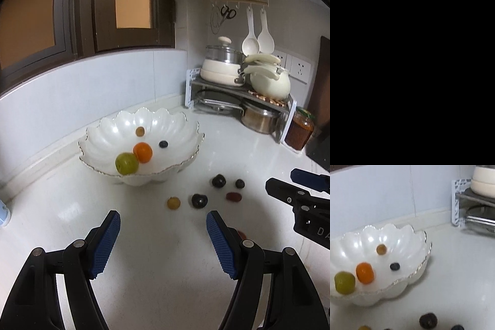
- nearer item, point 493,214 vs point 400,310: Point 400,310.
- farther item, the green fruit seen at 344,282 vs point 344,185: Point 344,185.
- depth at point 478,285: 0.34 metres.
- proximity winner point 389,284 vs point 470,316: Point 470,316.
